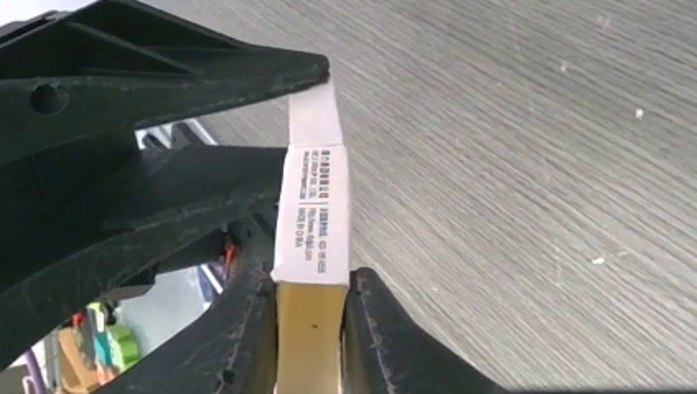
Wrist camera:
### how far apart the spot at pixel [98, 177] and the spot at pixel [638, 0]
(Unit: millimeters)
Measured point to point, the spot at pixel [98, 177] and the spot at pixel [638, 0] are 183 mm apart.

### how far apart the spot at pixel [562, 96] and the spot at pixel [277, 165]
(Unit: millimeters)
Measured point to point, the spot at pixel [562, 96] and the spot at pixel [277, 165] are 111 mm apart.

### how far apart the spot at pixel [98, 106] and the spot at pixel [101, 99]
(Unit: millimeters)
Measured point to point, the spot at pixel [98, 106] and the spot at pixel [101, 99] are 2 mm apart.

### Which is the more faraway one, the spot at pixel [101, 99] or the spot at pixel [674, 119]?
Of the spot at pixel [101, 99] and the spot at pixel [674, 119], the more remote from the camera is the spot at pixel [674, 119].

